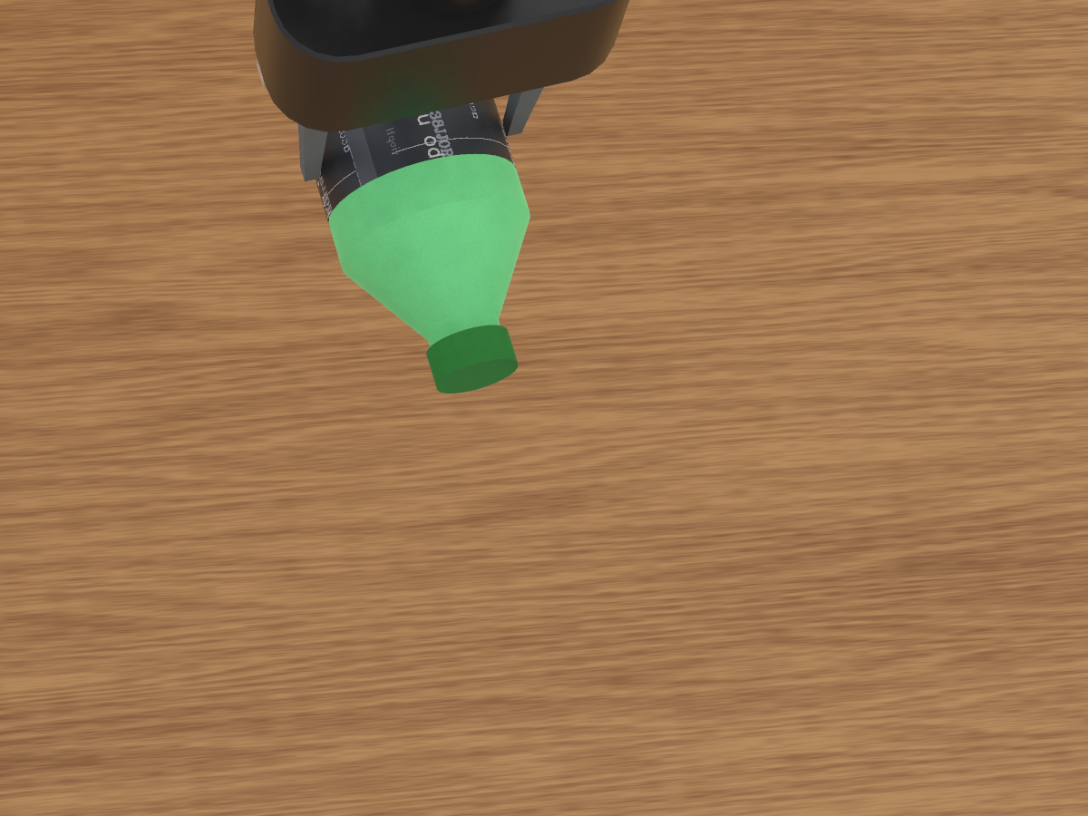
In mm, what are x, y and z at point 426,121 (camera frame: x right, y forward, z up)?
(-41, 1008, 99)

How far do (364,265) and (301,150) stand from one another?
0.046 meters

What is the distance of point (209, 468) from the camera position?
1.832 meters

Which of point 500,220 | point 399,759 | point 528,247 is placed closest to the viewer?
point 500,220

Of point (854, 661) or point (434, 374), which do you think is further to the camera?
point (854, 661)

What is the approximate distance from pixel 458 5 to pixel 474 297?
153 millimetres

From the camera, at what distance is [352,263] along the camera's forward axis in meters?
1.018

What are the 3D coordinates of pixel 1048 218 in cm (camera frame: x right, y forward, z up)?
(34.2, 196.6, 12.8)

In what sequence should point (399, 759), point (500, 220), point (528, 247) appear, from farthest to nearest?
1. point (528, 247)
2. point (399, 759)
3. point (500, 220)

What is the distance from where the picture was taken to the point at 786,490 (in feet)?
6.164

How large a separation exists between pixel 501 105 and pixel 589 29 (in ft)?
3.387

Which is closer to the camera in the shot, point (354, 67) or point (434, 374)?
point (354, 67)

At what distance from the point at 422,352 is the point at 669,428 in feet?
0.551

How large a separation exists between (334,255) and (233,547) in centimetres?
20.8

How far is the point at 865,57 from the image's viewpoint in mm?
1986

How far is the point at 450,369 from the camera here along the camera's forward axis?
1005mm

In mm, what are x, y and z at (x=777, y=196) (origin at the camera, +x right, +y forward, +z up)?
(157, 1944, 142)

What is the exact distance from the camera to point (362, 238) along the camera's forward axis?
1007 mm

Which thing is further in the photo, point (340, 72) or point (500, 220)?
point (500, 220)

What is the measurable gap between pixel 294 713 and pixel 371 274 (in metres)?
0.815

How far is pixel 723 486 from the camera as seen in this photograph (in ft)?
6.148

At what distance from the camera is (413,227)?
39.36 inches

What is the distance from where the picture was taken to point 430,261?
1.003 m
